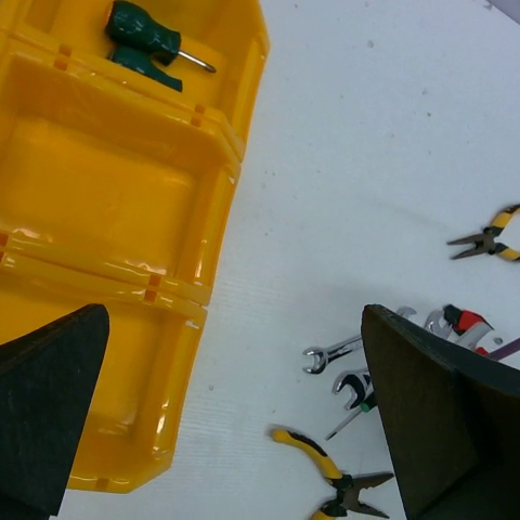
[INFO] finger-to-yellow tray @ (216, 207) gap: 18.5 cm
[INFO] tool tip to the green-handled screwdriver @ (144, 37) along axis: 26.0 cm
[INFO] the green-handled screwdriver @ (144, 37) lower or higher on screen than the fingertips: Higher
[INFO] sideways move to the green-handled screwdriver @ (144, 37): Left 7.5 cm
